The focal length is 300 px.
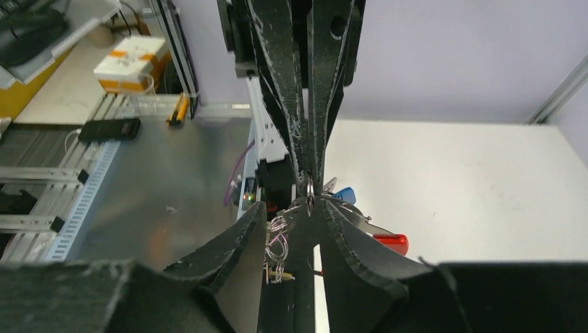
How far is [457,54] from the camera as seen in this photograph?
2.389 feet

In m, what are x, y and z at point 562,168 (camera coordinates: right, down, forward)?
(0.675, -0.002, 0.746)

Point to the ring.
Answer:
[309, 188]

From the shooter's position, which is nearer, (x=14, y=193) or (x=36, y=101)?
(x=14, y=193)

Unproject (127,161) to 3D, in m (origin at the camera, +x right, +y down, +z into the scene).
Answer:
(-0.419, -0.018, 0.744)

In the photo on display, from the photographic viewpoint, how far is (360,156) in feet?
2.497

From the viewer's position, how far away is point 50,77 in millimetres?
2172

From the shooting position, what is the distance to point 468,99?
838mm

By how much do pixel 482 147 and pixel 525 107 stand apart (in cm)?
21.8

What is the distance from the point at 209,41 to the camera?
2.360ft

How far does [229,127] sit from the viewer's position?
819mm

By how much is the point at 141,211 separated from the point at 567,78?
1104mm

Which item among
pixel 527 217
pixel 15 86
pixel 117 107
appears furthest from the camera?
pixel 15 86

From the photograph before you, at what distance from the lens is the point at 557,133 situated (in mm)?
817

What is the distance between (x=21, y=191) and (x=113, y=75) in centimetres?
62.8

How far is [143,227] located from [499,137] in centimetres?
92.6

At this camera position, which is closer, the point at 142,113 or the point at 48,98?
the point at 142,113

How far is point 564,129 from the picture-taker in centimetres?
81.4
